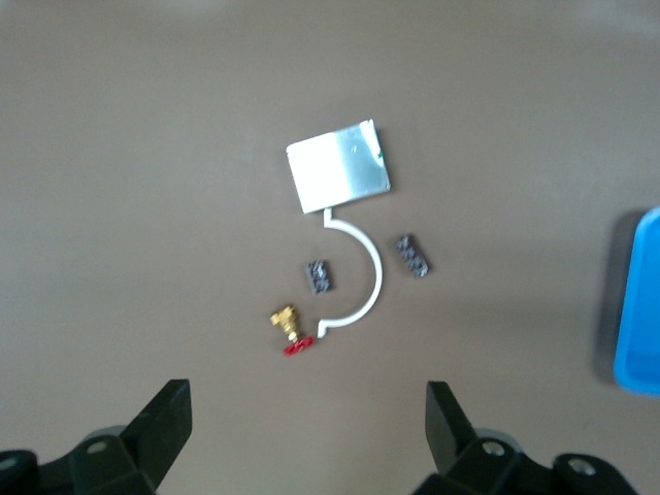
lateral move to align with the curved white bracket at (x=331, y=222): 0.7 cm right
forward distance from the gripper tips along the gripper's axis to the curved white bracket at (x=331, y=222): 44.1 cm
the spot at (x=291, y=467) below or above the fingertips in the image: below
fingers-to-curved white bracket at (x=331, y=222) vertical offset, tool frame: 6.8 cm up
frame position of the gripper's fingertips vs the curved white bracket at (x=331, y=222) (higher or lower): lower
